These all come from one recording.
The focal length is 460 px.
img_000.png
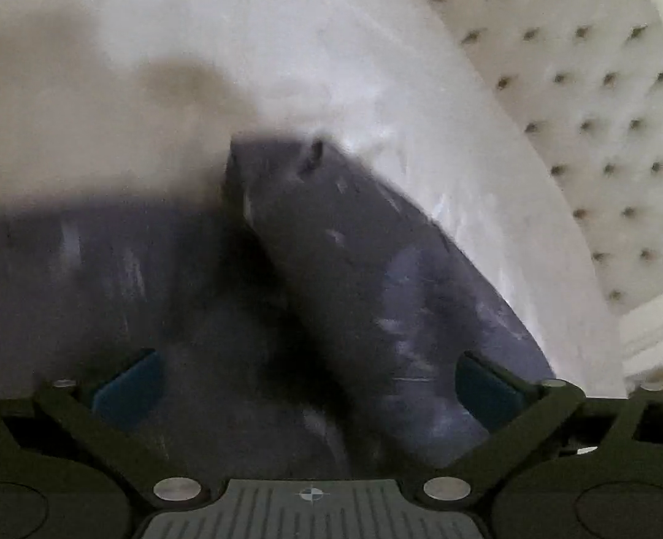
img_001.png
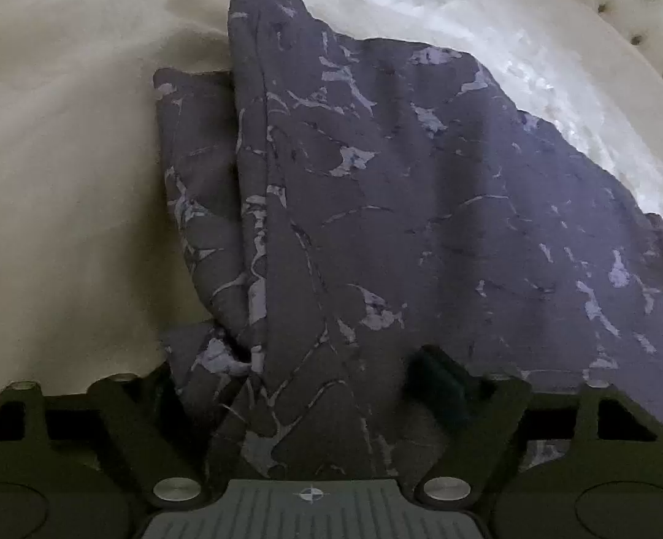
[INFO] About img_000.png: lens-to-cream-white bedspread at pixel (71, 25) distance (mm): 182
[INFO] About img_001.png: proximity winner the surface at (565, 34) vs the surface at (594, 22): surface at (565, 34)
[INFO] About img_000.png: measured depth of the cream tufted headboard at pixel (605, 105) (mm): 1031
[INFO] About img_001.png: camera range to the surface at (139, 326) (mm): 156
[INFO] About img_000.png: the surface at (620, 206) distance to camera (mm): 1121
